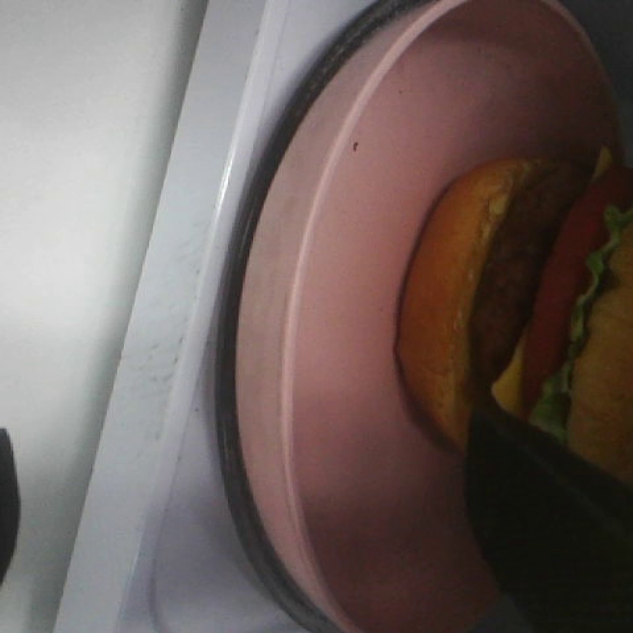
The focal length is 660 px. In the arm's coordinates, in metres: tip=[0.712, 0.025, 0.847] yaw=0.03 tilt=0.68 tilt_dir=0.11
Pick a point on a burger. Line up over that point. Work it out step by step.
Burger: at (526, 313)
Where the gripper would land: (17, 318)
Offset right in the picture ≈ 0.107 m
Offset up in the picture ≈ 0.006 m
Picture right, in the arm's axes = (cos(yaw), sin(yaw)) = (cos(0.03), sin(0.03)) = (1.000, 0.030)
Picture up, in the arm's axes = (-sin(yaw), cos(yaw)) = (-0.030, 1.000)
Move = offset right · picture right + offset up · picture up = 0.107 · (1.000, 0.030) + 0.006 · (-0.030, 1.000) = (0.107, 0.009) m
Target = tip + move = (0.712, 0.025) + (0.107, 0.009) = (0.819, 0.034) m
Length of the move = √(0.107² + 0.009²) = 0.107 m
Lined up to begin with (within 0.02 m)? 0.107 ≥ 0.02, so no
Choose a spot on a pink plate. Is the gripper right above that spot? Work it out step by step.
Pink plate: at (467, 82)
Where the gripper would land: (17, 318)
Offset right in the picture ≈ 0.133 m
Offset up in the picture ≈ 0.066 m
Picture right, in the arm's axes = (cos(yaw), sin(yaw)) = (cos(0.03), sin(0.03)) = (1.000, 0.030)
Picture up, in the arm's axes = (-sin(yaw), cos(yaw)) = (-0.030, 1.000)
Move = offset right · picture right + offset up · picture up = 0.133 · (1.000, 0.030) + 0.066 · (-0.030, 1.000) = (0.131, 0.070) m
Target = tip + move = (0.712, 0.025) + (0.131, 0.070) = (0.843, 0.095) m
Length of the move = √(0.131² + 0.070²) = 0.149 m
Lined up (within 0.02 m)? 0.149 ≥ 0.02, so no
